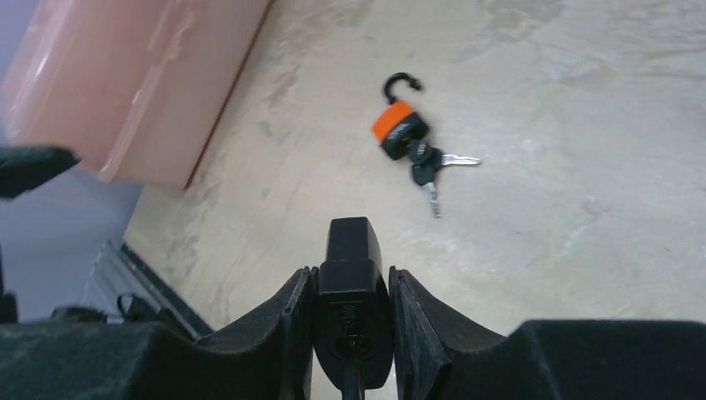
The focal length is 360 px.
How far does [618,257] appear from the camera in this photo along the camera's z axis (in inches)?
9.03

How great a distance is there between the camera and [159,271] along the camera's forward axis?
54.8 centimetres

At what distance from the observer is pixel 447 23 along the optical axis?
35.6cm

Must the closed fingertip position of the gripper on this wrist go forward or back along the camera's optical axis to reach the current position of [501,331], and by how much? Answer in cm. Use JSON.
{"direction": "forward", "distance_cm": 11.0}

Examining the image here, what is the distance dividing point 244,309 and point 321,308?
1.090 feet

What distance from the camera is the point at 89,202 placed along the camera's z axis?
639 mm

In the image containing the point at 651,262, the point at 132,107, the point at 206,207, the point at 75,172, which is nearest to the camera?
the point at 651,262

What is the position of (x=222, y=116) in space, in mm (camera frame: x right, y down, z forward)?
(-211, -136, 555)

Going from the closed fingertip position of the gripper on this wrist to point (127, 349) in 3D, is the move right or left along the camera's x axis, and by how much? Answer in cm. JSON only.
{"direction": "left", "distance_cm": 2.0}

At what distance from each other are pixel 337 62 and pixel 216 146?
0.234 meters

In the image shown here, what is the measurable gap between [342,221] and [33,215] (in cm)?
68.3

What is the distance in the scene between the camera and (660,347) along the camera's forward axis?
0.033 m

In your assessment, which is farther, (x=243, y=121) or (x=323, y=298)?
(x=243, y=121)

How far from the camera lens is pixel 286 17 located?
52.6 cm

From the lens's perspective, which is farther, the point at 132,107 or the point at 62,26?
the point at 132,107

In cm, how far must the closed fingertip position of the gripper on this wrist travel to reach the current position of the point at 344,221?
2.1

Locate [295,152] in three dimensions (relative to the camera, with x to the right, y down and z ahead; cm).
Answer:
(-7.7, -6.3, 43.6)

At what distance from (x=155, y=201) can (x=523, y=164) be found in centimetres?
58.1

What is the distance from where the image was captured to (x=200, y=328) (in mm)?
455

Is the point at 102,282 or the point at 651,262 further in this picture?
the point at 102,282

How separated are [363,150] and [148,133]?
30.5 centimetres

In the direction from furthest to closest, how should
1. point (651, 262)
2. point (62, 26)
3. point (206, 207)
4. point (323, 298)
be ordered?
point (206, 207)
point (62, 26)
point (651, 262)
point (323, 298)

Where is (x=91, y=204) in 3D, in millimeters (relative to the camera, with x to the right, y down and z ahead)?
(-481, -1, 641)

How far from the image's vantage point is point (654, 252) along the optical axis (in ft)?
0.720

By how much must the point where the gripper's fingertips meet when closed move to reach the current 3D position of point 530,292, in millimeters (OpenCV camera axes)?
(122, 35, 105)

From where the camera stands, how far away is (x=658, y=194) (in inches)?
8.89

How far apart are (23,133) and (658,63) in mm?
603
